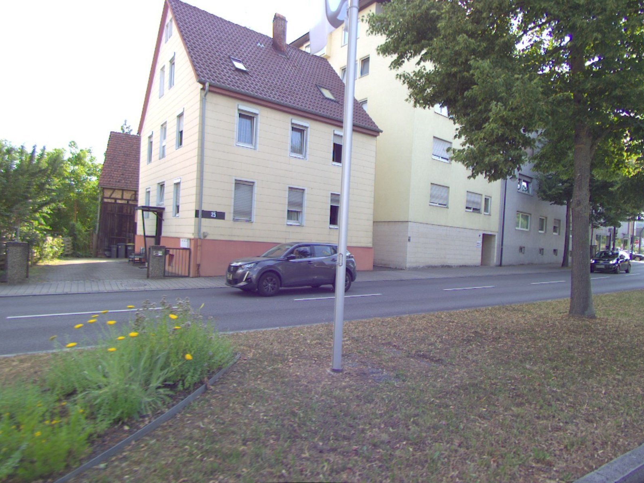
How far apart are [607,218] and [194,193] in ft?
131

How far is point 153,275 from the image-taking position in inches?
553

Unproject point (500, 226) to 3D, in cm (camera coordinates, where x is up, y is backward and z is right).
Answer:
(107, -2898, 1278)

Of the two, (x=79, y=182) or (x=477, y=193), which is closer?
(x=477, y=193)

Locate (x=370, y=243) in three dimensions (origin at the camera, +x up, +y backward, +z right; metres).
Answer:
(-0.10, -20.53, 2.46)

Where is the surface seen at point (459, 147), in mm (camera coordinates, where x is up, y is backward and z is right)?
(1307, -5851, 1997)

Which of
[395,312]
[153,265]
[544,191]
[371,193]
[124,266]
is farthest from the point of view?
[544,191]

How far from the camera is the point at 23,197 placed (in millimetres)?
15356

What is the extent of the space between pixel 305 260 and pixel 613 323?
753 cm

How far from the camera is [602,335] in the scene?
19.9ft

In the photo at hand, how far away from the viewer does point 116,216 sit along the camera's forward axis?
28596 millimetres

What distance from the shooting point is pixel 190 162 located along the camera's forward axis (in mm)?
15071

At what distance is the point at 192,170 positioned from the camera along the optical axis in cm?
1486

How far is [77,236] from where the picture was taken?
25.9 m

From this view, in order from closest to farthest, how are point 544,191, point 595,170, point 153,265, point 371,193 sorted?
point 595,170 → point 153,265 → point 371,193 → point 544,191

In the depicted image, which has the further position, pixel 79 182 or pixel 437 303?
pixel 79 182

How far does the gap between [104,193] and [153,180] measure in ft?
38.6

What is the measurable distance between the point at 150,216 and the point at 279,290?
10995mm

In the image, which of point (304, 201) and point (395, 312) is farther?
point (304, 201)

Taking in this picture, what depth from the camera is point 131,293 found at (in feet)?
34.0

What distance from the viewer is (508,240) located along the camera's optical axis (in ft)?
99.2

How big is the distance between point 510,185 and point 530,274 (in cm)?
1112

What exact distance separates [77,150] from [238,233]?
86.5 feet
